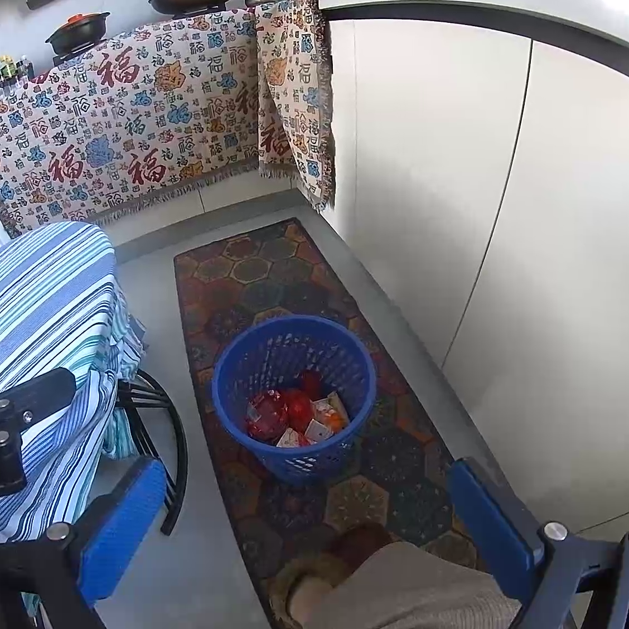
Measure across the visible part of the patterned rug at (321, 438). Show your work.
Real size ≈ 46.5 cm
Edges: (217, 477), (419, 403)
Size in the image = √((419 - 217)² + (477 - 403)²) = 215 px
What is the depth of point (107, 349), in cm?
36.3
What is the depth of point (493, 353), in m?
0.511
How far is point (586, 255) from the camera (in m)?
0.288
